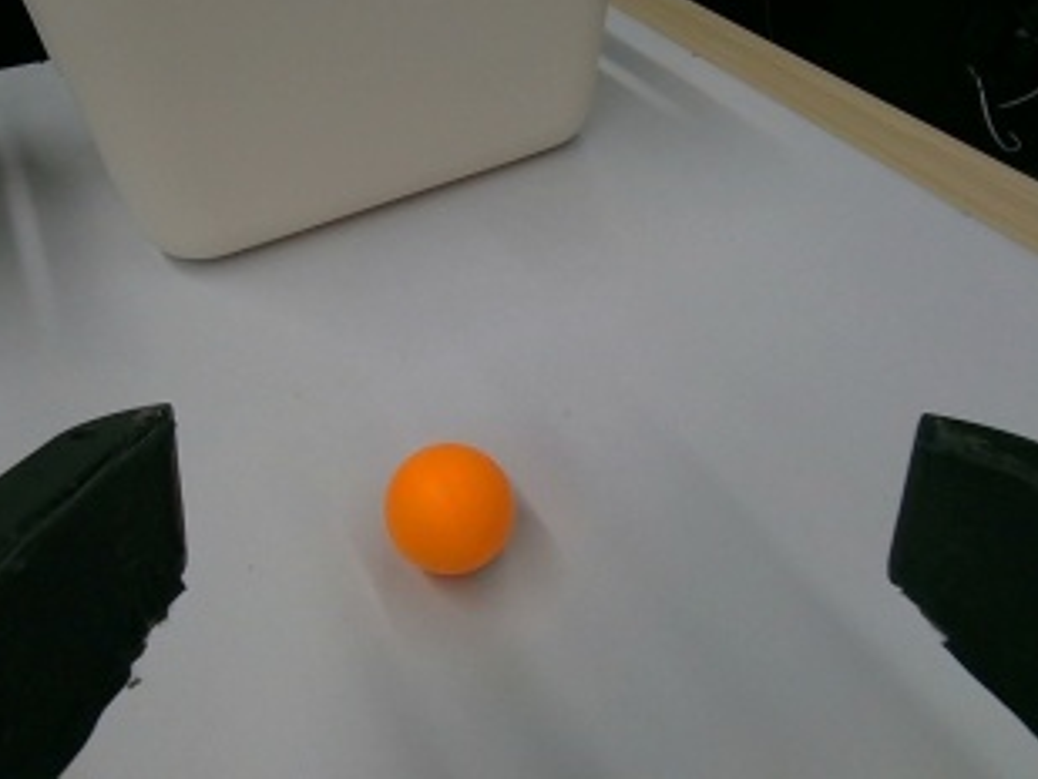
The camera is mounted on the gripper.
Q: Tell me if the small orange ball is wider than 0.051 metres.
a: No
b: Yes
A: a
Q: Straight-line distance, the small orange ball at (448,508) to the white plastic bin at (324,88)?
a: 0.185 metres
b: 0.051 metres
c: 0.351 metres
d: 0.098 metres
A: a
